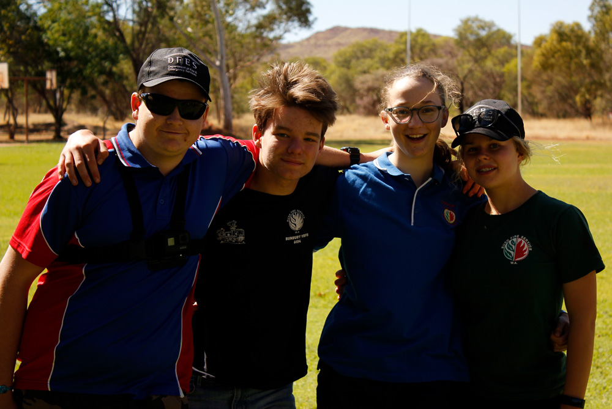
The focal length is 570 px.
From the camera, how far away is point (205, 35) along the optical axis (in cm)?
4197

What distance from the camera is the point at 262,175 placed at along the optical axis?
315 cm

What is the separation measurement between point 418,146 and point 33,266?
2.01 meters

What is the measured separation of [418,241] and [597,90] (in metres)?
56.7

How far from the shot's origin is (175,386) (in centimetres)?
259

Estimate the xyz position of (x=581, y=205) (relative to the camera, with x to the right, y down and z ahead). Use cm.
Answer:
(671, 3, 1393)

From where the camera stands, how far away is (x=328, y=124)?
3221 mm

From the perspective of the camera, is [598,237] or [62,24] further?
[62,24]

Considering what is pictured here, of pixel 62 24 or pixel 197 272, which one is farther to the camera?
pixel 62 24

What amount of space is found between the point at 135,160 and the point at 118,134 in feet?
0.99

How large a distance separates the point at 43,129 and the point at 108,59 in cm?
884

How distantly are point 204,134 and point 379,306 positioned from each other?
96.1ft

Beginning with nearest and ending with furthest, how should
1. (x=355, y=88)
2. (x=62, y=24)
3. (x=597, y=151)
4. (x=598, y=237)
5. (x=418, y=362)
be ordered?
(x=418, y=362), (x=598, y=237), (x=597, y=151), (x=62, y=24), (x=355, y=88)

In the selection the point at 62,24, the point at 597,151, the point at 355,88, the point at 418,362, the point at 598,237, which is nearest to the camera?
the point at 418,362

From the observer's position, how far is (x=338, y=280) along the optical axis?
339 cm

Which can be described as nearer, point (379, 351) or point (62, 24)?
point (379, 351)

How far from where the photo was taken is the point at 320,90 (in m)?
3.10

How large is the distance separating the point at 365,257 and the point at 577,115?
199 feet

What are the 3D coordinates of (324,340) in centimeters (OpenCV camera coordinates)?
(10, 74, 312)

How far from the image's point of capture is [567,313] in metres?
2.81

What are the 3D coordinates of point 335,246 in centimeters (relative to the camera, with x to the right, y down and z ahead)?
(54, 79, 1070)

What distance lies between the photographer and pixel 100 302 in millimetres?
2449

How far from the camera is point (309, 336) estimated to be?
6008 millimetres
